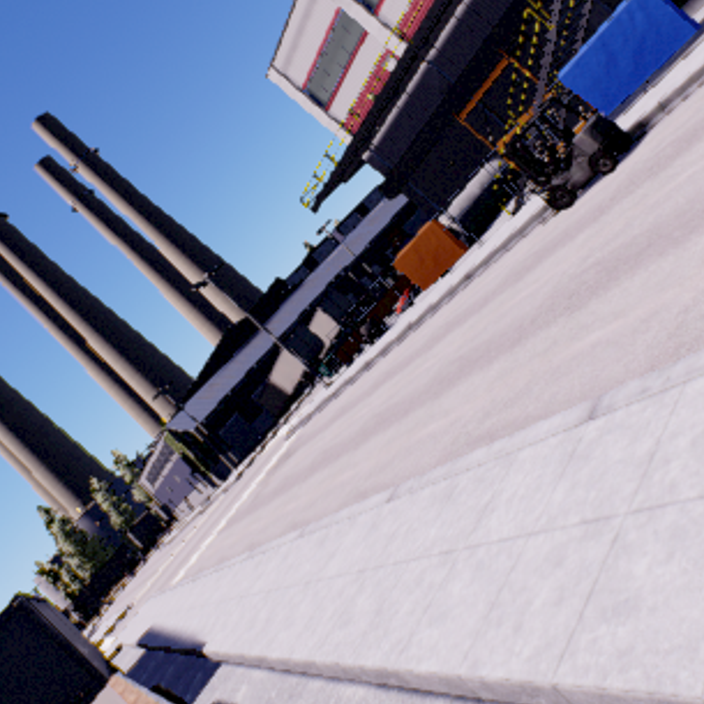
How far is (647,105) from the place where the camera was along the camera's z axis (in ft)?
59.4

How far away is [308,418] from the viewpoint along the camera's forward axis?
1715 inches

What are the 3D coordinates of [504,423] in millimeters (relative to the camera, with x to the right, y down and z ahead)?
(2065, 864, 10393)

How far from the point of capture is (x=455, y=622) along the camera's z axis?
6608 mm

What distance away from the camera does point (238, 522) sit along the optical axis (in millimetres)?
33635

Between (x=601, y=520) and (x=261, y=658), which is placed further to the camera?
(x=261, y=658)

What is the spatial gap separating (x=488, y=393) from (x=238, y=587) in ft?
29.1

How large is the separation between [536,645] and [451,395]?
9492mm

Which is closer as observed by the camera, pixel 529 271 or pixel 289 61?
pixel 529 271

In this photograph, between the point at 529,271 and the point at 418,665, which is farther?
the point at 529,271

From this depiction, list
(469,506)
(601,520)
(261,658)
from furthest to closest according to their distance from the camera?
(261,658)
(469,506)
(601,520)

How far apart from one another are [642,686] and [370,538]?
23.0 ft

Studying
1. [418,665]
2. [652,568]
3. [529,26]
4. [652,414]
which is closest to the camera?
[652,568]

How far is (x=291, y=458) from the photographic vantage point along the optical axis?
114 feet

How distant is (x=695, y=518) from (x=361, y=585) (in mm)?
5723

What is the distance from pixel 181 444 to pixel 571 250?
212 feet

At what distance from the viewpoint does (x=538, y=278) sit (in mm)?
15587

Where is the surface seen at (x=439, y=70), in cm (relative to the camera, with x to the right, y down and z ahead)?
(427, -1373, 3392)

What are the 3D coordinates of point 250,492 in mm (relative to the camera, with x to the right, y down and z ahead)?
(-5349, 6940, 40733)

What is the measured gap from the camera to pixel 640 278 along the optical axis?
972 centimetres

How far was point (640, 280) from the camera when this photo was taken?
9.66 meters

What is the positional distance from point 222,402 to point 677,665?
7535cm

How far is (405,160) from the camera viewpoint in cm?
3813
